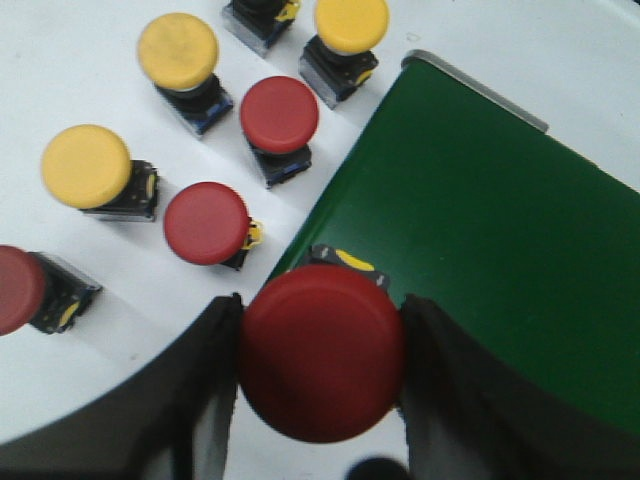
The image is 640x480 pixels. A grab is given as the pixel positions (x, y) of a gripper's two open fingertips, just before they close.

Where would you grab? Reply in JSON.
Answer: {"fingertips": [[221, 128], [335, 136]]}

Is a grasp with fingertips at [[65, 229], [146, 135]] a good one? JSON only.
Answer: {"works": true}

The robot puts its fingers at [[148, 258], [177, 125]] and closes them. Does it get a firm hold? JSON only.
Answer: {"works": false, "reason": "slips"}

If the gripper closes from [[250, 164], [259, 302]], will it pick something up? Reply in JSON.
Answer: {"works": false, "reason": "blocked"}

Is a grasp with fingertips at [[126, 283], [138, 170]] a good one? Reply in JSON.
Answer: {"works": false, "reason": "misses"}

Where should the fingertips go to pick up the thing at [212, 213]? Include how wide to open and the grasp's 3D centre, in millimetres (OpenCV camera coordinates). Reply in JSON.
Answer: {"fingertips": [[163, 270], [260, 193]], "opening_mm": 62, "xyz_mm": [-55, 7, 250]}

